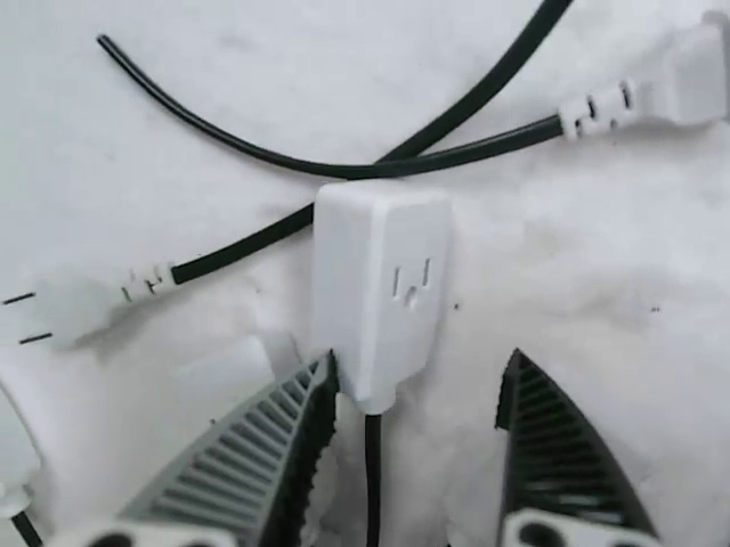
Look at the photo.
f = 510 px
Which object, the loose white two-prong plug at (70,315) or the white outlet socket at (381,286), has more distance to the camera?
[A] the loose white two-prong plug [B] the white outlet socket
[A] the loose white two-prong plug
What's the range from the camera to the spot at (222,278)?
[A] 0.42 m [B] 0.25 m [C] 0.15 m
[C] 0.15 m
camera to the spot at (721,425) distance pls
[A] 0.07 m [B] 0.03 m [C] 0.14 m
[C] 0.14 m
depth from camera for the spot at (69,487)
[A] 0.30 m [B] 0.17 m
[B] 0.17 m
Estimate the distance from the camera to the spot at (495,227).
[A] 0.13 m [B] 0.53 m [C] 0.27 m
[A] 0.13 m
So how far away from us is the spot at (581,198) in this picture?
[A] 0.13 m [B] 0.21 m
[A] 0.13 m
